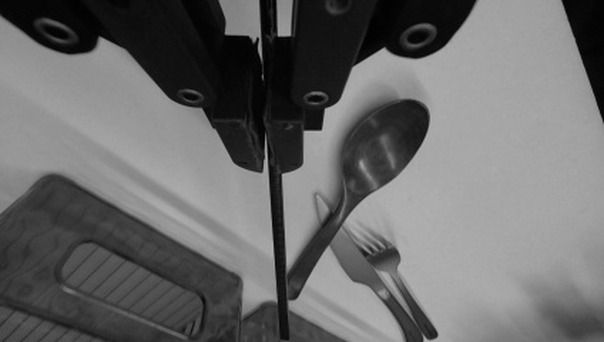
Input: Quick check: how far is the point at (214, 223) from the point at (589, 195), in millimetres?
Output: Around 284 mm, point to point.
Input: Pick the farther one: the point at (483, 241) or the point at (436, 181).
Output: The point at (483, 241), it's more distant.
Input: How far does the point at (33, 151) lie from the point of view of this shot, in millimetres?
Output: The point at (33, 151) sits about 172 mm away.
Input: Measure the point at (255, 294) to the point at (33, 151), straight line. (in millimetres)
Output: Best guess: 178 mm.
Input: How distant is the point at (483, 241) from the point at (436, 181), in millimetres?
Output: ~86 mm
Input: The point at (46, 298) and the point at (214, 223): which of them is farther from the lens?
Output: The point at (214, 223).
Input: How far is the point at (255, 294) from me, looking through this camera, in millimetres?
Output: Depth: 254 mm.
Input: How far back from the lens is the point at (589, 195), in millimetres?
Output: That's 239 mm.
